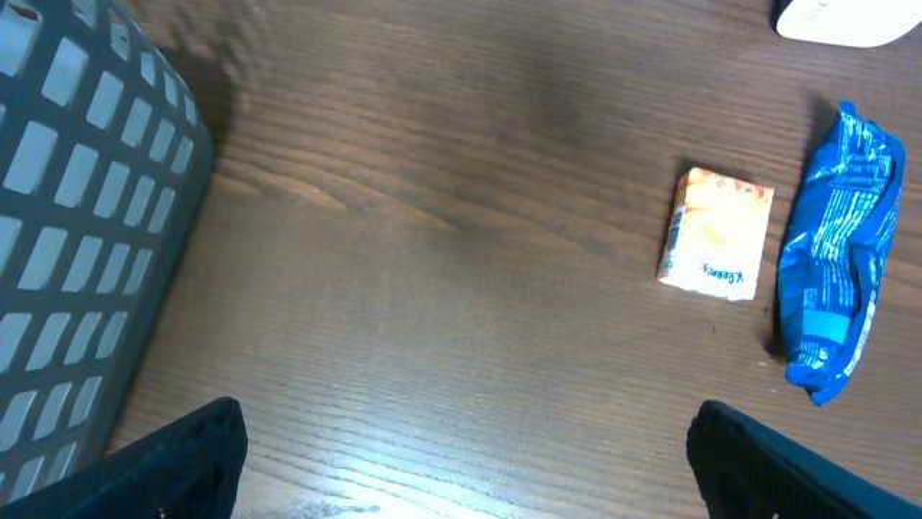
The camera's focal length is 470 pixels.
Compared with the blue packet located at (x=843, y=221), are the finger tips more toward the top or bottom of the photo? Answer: The finger tips are closer to the bottom edge than the blue packet located at (x=843, y=221).
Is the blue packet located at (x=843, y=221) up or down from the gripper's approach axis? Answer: You'd move down.
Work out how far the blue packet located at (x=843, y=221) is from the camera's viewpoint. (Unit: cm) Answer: 30.1 cm, roughly.
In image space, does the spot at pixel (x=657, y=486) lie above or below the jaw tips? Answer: In the photo, the spot at pixel (x=657, y=486) is below the jaw tips.
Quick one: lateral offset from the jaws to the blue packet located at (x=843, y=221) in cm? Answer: My estimate is 24.6 cm right.
